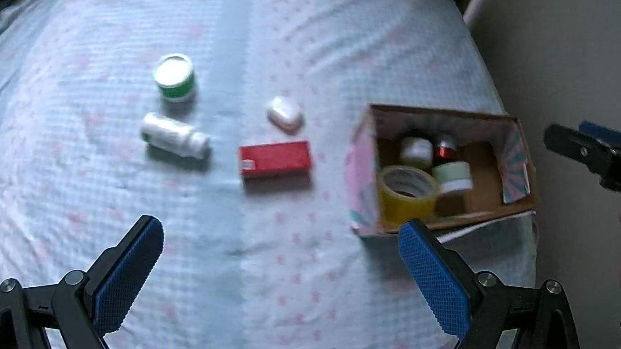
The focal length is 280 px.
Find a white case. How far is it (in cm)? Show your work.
Pixel: (285, 114)
Edge pixels: (268, 102), (301, 126)
Size in the image = √((301 - 268)² + (126 - 102)²) = 41 px
Physical size ≈ 7.1 cm
Depth = focal length × physical size / size in the image = 280 × 7.1 / 41 = 48.5 cm
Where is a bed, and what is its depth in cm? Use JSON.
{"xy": [264, 293], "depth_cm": 35.6}
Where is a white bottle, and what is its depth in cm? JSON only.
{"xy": [175, 135], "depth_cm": 40.5}
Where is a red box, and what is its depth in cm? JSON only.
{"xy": [274, 158], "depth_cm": 40.9}
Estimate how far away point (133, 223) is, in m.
0.379
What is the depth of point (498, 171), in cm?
44.7
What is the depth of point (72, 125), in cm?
43.1
